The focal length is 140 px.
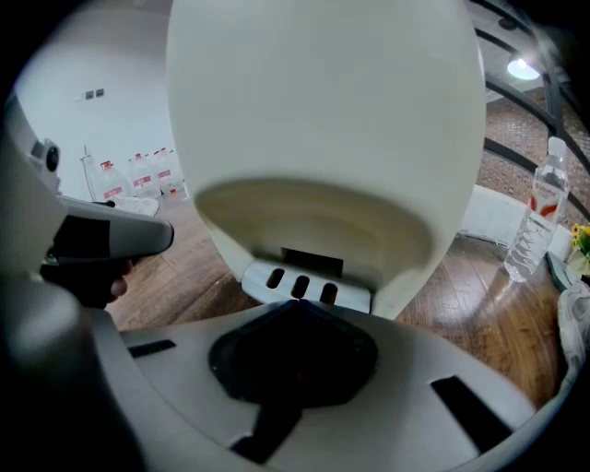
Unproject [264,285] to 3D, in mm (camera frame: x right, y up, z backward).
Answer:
(-28, -46, -118)

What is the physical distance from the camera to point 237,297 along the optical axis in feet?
0.42

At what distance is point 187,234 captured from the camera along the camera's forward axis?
0.880 feet

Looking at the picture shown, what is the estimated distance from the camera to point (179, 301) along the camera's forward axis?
0.391 ft

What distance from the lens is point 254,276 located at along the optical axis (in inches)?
4.83

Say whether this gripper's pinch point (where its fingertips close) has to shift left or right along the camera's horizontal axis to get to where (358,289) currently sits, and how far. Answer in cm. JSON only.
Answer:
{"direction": "right", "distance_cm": 6.1}

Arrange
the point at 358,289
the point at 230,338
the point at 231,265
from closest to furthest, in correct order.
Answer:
the point at 230,338 < the point at 358,289 < the point at 231,265

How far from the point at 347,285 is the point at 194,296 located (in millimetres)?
160

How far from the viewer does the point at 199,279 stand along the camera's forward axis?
0.15 meters

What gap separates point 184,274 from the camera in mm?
158

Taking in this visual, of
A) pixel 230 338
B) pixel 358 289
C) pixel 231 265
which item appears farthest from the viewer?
pixel 231 265

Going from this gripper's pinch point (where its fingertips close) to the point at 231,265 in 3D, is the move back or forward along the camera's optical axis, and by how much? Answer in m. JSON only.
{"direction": "forward", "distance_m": 0.024}

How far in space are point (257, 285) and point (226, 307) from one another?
0.136ft

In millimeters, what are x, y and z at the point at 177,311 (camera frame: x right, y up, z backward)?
(-124, -81, -109)

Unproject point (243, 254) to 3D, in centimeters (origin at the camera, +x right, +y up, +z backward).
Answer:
(-5.0, -2.0, -12.7)

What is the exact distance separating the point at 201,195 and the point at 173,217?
1.654 ft

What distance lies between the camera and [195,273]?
0.16m

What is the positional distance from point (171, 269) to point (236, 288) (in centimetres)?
12.8

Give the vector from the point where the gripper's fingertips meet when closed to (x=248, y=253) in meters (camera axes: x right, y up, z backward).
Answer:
(-0.038, 0.034, -0.021)

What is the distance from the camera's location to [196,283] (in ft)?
0.47

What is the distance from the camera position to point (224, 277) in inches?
6.10

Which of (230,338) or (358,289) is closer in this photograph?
(230,338)

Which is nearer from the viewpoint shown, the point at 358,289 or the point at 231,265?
the point at 358,289

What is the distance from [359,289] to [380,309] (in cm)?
2.6

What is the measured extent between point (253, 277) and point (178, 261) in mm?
163

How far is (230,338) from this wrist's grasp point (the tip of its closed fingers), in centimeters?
5.6
